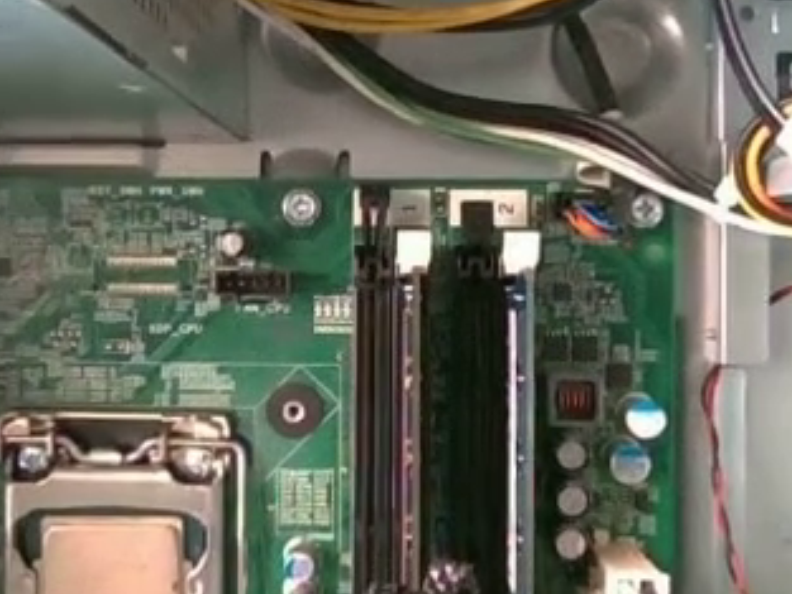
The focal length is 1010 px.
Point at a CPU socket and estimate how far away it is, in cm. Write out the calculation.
Location: (115, 529)
Edge pixels: (6, 568), (226, 568)
Size in pixels = 226 - 6 = 220 px
True size ≈ 4.6 cm
Distance = focal length * true size / size in pixels = 1010 * 4.6 / 220 = 21.1 cm
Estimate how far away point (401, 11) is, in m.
0.19
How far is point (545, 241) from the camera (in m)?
0.21
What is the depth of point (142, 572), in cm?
20.8
